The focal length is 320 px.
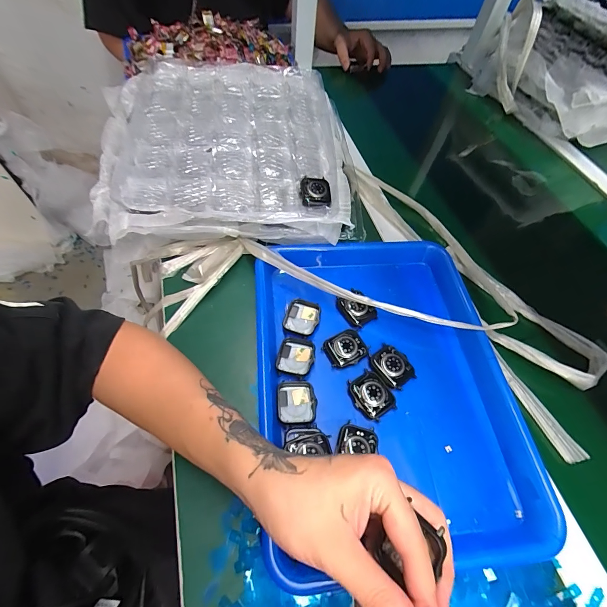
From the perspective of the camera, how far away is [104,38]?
0.828 m

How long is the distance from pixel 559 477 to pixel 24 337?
59.9 cm

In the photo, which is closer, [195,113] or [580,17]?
[195,113]

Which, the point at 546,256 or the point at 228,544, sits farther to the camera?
the point at 546,256

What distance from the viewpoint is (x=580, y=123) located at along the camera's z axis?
1.855 feet

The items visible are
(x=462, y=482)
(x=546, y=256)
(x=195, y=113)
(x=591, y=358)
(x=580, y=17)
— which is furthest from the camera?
(x=546, y=256)

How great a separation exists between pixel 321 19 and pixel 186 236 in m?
0.601

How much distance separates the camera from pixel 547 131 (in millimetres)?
627

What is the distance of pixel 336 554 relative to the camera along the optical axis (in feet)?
0.579

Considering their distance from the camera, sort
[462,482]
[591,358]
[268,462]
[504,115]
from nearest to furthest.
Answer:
1. [268,462]
2. [462,482]
3. [591,358]
4. [504,115]

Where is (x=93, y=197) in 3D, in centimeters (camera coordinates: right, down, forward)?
(-25.8, -13.1, 39.6)

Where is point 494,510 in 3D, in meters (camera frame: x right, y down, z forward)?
(0.172, 0.186, 0.289)

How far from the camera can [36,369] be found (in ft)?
0.861

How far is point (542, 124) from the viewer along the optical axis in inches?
24.70

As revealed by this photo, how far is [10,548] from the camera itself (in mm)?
237

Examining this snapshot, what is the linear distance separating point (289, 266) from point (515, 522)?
12.84 inches

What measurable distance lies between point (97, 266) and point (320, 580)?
1366 mm

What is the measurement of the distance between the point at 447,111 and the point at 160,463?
46.51 inches

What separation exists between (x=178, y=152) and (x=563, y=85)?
2.262 ft

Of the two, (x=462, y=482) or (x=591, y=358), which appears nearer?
(x=462, y=482)

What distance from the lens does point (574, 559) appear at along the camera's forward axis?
276 mm

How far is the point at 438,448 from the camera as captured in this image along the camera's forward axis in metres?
0.317

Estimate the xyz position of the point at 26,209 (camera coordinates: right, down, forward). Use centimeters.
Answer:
(-95.6, -32.5, 111.3)
